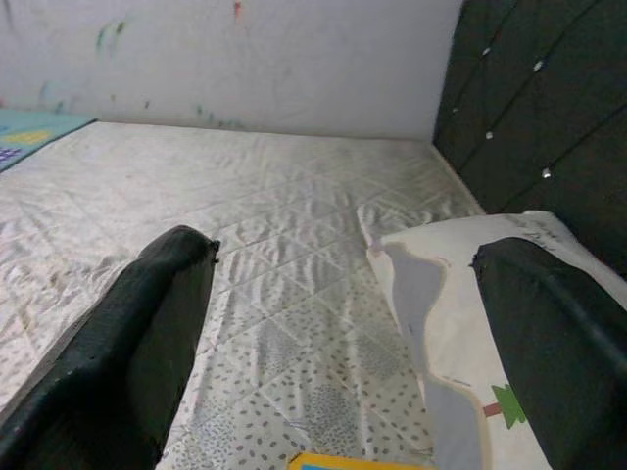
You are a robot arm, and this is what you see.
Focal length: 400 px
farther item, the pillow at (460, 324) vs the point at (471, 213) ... the point at (471, 213)
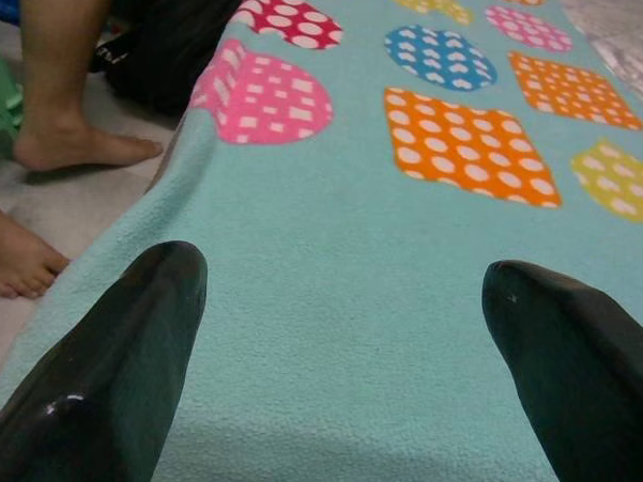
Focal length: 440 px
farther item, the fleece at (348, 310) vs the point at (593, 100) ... the point at (593, 100)
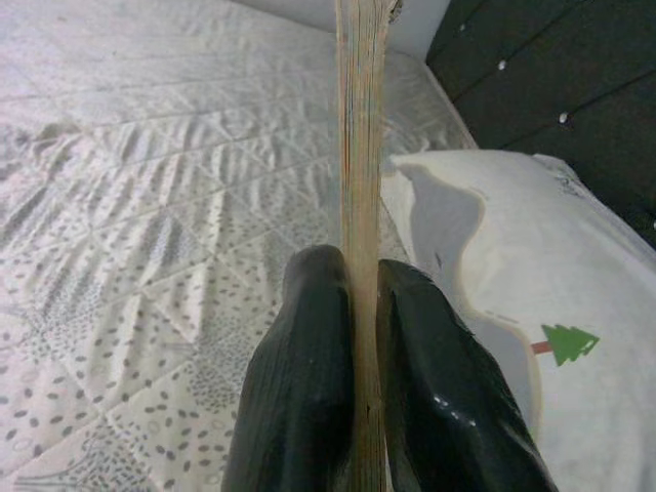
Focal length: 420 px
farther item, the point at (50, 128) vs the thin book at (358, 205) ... the point at (50, 128)
